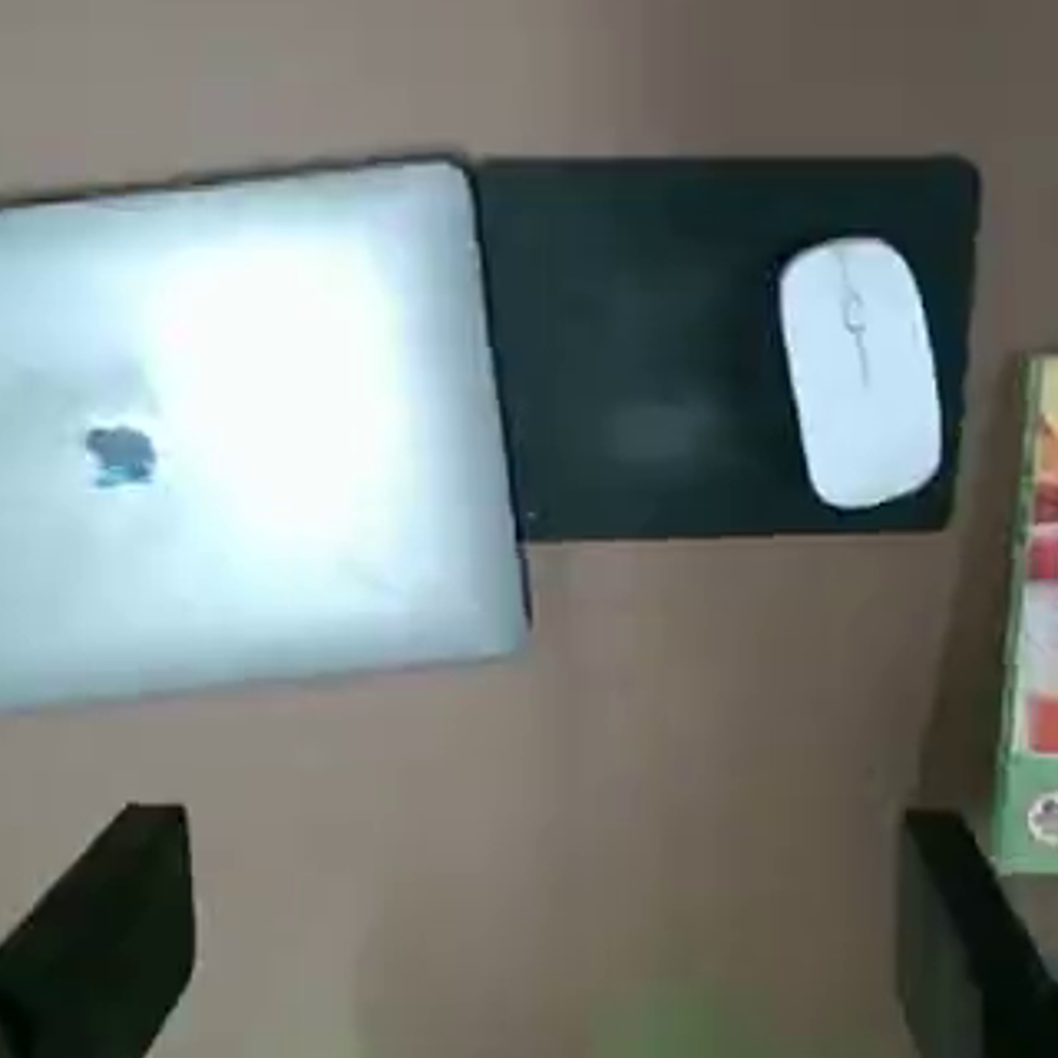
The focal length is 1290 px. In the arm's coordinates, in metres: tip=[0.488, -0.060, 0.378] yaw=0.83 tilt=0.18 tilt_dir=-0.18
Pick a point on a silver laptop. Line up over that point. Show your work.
Silver laptop: at (157, 441)
Spot straight below the gripper: (527, 291)
Error right in the image ≈ -0.150 m
Error up in the image ≈ -0.056 m
Image right, in the arm's axes = (cos(yaw), sin(yaw)) = (cos(0.83), sin(0.83)) = (0.675, 0.738)
Image up, in the arm's axes = (-sin(yaw), cos(yaw)) = (-0.738, 0.675)
Move = error right * image right + error up * image up = -0.150 * (0.675, 0.738) + (-0.056) * (-0.738, 0.675) = (-0.060, -0.148) m
Goal = tip + move = (0.488, -0.060) + (-0.060, -0.148) = (0.428, -0.208) m
Length of the move = sqrt((-0.060)^2 + (-0.148)^2) = 0.160 m
Lined up already (within 0.02 m)? 0.160 >= 0.02, so no
